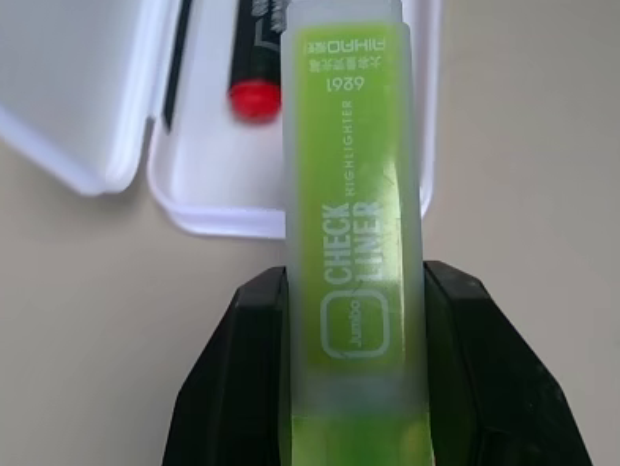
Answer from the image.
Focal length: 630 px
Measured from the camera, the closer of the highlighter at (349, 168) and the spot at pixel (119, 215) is the highlighter at (349, 168).
